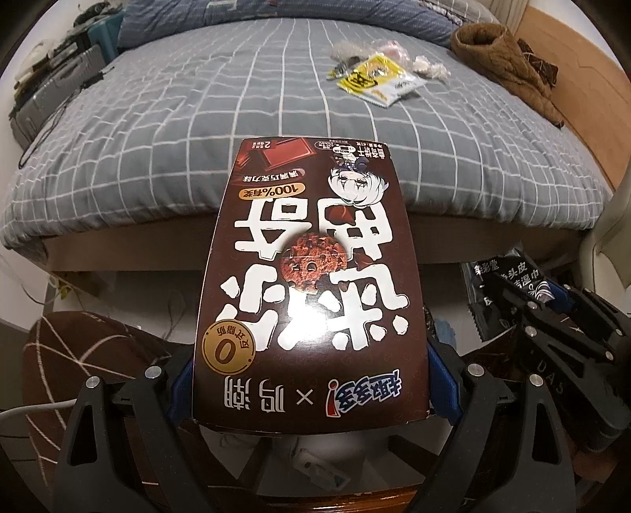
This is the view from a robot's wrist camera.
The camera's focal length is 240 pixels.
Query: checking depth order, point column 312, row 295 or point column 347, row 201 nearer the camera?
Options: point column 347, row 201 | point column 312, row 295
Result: point column 312, row 295
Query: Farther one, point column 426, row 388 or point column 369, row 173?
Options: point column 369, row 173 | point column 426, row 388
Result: point column 369, row 173
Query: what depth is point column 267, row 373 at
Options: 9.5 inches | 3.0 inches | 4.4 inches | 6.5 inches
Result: 3.0 inches
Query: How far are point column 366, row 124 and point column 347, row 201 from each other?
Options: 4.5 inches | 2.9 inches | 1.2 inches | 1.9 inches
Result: 4.5 inches
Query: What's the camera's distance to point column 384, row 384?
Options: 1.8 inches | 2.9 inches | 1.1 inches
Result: 2.9 inches
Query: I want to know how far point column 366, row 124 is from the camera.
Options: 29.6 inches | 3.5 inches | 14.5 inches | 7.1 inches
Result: 7.1 inches
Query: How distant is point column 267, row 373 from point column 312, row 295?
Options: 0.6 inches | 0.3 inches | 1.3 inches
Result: 1.3 inches
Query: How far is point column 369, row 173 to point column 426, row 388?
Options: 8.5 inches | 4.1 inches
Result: 4.1 inches
